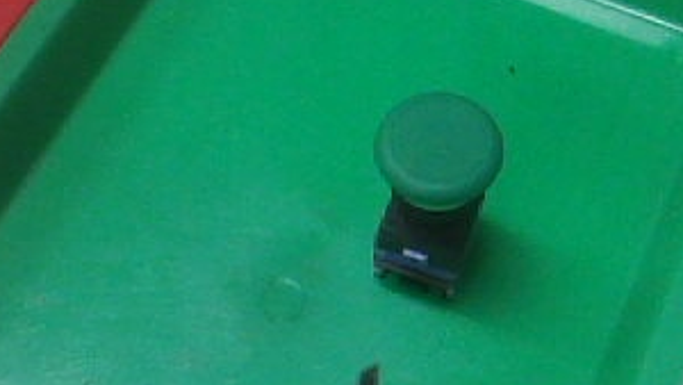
**Not the length, the width: how wide is the green button? Roughly is fine.**
0.04 m

**How far away does the green button sit from the point where this was shot? Roughly is fine.**
0.33 m

